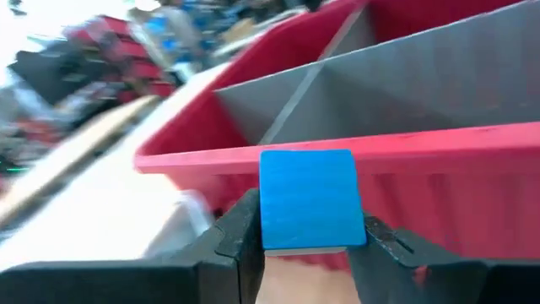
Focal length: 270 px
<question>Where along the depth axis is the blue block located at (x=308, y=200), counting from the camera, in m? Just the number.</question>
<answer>0.08</answer>
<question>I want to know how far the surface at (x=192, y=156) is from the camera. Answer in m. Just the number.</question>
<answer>0.26</answer>
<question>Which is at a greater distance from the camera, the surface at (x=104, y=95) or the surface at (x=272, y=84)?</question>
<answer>surface at (x=104, y=95)</answer>
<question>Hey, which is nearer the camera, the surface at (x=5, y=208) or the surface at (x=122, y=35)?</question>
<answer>surface at (x=5, y=208)</answer>
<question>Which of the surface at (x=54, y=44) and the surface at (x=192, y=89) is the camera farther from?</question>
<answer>surface at (x=54, y=44)</answer>
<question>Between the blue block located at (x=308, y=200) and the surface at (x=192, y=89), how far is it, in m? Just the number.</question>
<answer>1.31</answer>
